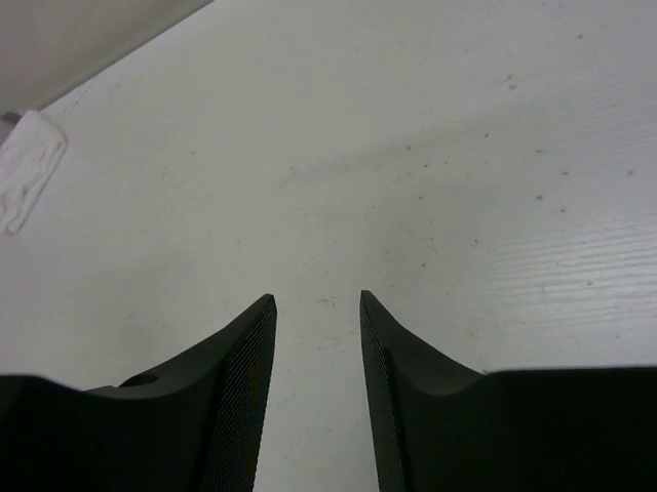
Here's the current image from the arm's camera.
Between the surface at (528, 110) and the small white cloth at (26, 172), the one closer to the camera is the surface at (528, 110).
Measured from the camera, the closer of the surface at (547, 64) and the surface at (314, 99) is the surface at (547, 64).
Going straight from the small white cloth at (26, 172) to the surface at (528, 110) covers 0.648 m.
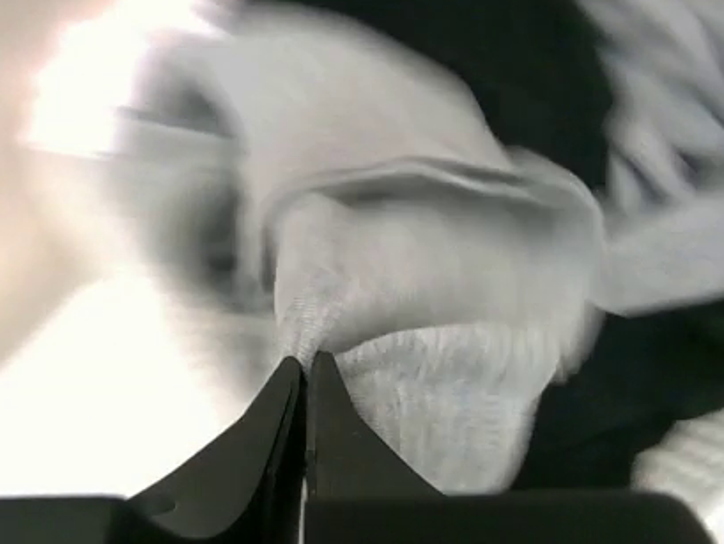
Going straight from the surface at (654, 194) to the black garment at (471, 27) covers 0.109 m.
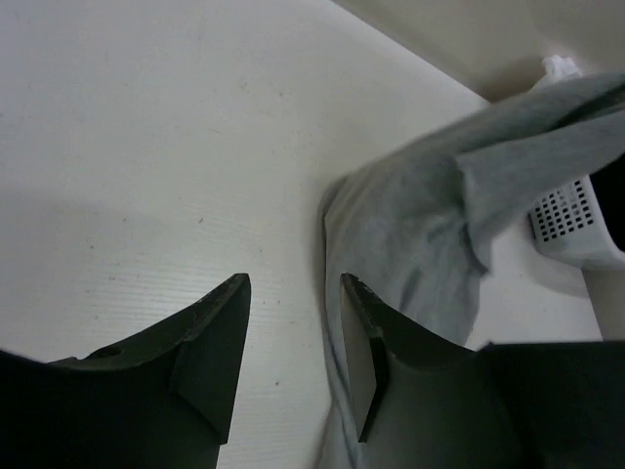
Going straight from the surface at (195, 59) to the basket at (577, 220) covers 0.553 m.
